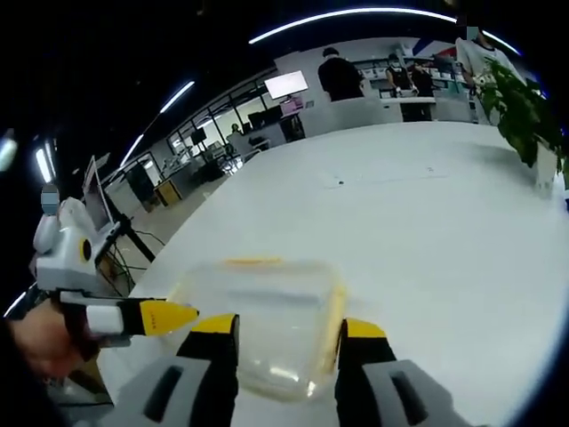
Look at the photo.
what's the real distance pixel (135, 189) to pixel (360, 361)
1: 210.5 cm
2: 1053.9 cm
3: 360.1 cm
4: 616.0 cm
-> 4
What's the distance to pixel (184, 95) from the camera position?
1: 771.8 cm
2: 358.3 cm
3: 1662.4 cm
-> 2
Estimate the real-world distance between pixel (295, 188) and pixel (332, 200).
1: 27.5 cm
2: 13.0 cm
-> 2
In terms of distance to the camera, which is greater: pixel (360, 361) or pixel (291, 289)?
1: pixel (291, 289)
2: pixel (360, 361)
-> 1
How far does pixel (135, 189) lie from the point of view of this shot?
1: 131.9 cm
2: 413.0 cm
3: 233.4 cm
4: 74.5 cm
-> 2
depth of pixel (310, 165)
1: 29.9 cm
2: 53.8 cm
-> 2
